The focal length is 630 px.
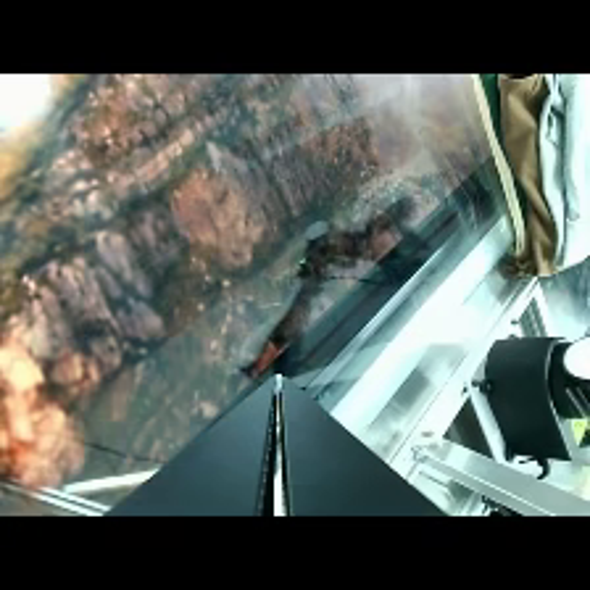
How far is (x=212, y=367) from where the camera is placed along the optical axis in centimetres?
46.9

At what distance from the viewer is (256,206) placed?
0.51 m

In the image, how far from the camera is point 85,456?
395 millimetres

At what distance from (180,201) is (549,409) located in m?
0.47

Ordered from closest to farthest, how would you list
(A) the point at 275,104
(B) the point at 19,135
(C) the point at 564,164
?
(B) the point at 19,135, (A) the point at 275,104, (C) the point at 564,164

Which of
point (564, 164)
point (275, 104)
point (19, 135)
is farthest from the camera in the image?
point (564, 164)

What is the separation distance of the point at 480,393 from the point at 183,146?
453mm

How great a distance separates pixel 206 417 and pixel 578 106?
2.081ft

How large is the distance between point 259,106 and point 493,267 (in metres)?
0.43

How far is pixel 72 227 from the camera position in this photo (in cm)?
39.7

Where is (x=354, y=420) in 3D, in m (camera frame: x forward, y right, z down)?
(0.587, 0.074, 0.107)

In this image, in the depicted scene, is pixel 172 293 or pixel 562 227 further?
pixel 562 227

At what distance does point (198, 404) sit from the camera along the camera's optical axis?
45.8cm

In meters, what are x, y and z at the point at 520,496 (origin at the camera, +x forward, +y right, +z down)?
(0.510, 0.198, 0.155)

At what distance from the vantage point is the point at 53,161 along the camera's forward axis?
0.39 metres

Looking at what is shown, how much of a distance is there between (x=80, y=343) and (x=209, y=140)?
0.609ft

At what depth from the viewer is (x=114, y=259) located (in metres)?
0.42

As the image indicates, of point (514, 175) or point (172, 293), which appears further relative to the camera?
point (514, 175)

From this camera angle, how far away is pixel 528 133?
2.543 feet

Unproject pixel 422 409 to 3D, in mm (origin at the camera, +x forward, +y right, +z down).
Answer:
(668, 156, 110)

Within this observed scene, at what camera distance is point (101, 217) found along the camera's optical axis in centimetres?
41.1

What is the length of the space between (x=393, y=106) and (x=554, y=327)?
17.50 inches

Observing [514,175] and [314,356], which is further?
[514,175]
